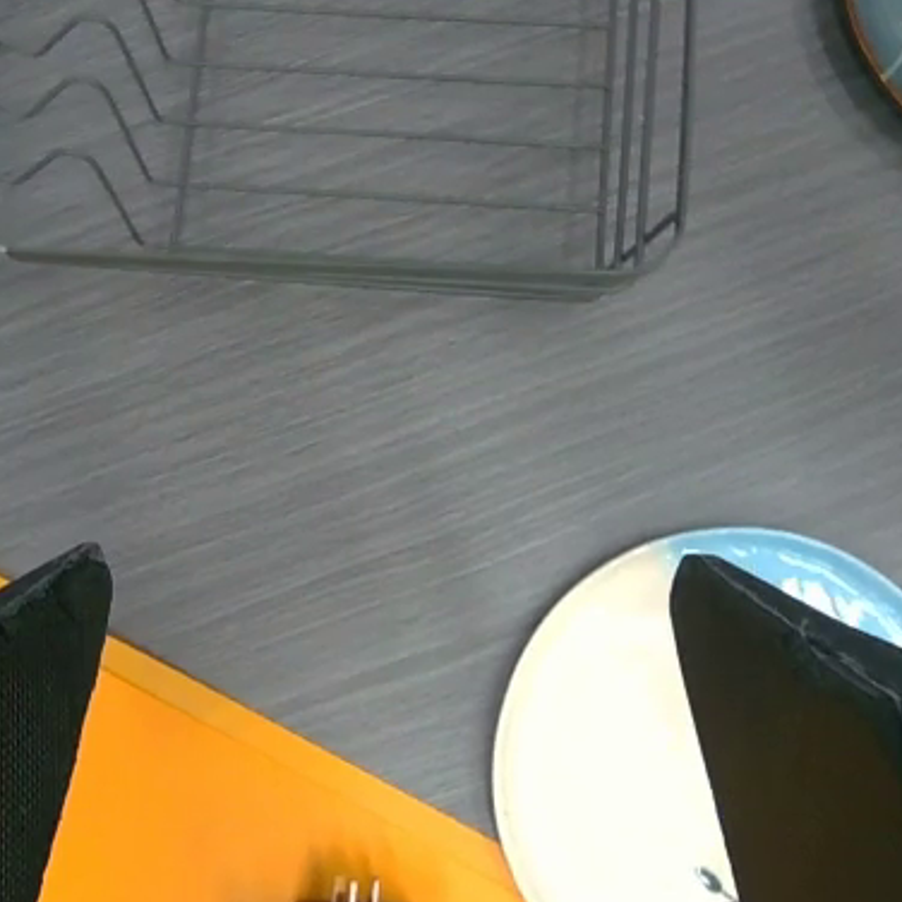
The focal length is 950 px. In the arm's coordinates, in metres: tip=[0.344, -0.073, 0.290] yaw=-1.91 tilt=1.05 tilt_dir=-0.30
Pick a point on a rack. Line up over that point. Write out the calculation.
Rack: pixel (377, 77)
Where the gripper would land: (439, 598)
Error right in the picture ~ -0.029 m
Error up in the picture ~ 0.248 m
Picture right, in the arm's axes = (cos(yaw), sin(yaw)) = (cos(-1.91), sin(-1.91)) = (-0.333, -0.943)
Picture up, in the arm's axes = (-sin(yaw), cos(yaw)) = (0.943, -0.333)
Move = error right * picture right + error up * picture up = -0.029 * (-0.333, -0.943) + 0.248 * (0.943, -0.333) = (0.244, -0.055) m
New position = tip + move = (0.344, -0.073) + (0.244, -0.055) = (0.588, -0.128) m
Distance to move = sqrt(0.244**2 + (-0.055)**2) = 0.250 m
Lined up before the move (within 0.02 m)? 0.250 >= 0.02, so no
